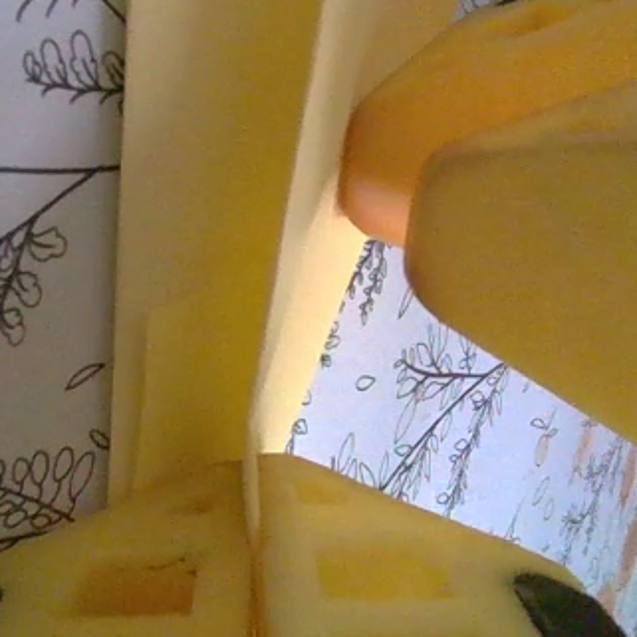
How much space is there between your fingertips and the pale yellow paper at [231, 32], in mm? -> The straight-line distance between the gripper tips and the pale yellow paper at [231, 32] is 55 mm.
